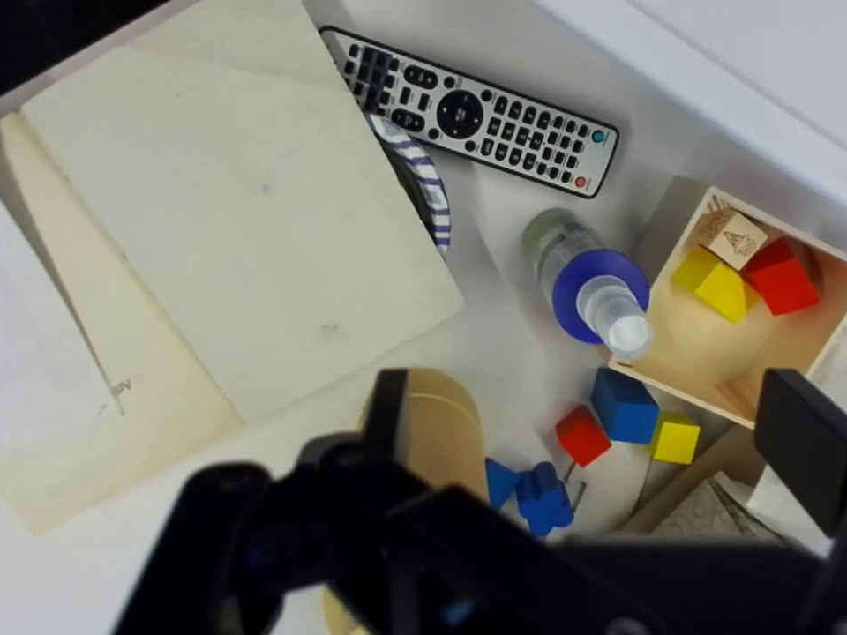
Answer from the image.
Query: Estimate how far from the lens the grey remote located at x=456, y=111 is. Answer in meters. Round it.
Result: 0.41 meters.
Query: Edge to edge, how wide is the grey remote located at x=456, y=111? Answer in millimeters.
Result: 48 millimeters.
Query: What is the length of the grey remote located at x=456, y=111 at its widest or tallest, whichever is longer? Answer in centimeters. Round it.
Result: 18 centimeters.
